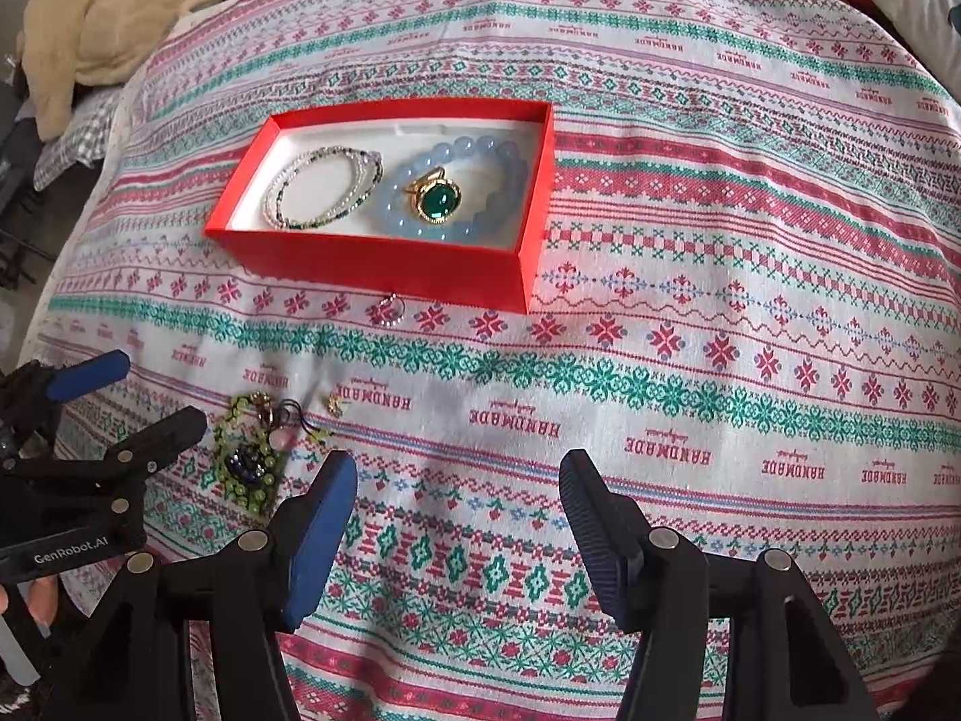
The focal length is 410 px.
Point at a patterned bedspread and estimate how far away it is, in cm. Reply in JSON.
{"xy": [766, 325], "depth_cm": 16.5}
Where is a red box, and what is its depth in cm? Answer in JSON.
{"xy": [389, 264], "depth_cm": 18.7}
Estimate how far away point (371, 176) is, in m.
0.20
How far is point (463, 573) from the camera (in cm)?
15.9
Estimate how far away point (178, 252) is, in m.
0.25
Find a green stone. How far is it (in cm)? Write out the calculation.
Pixel: (437, 204)
Opposite edges: (423, 217), (454, 186)
Apparent span = sqrt((454 - 423)^2 + (217 - 186)^2) = 44 px
True span ≈ 2.0 cm
Distance from the camera = focal length * true span / apparent span = 410 * 2.0 / 44 = 18.6 cm
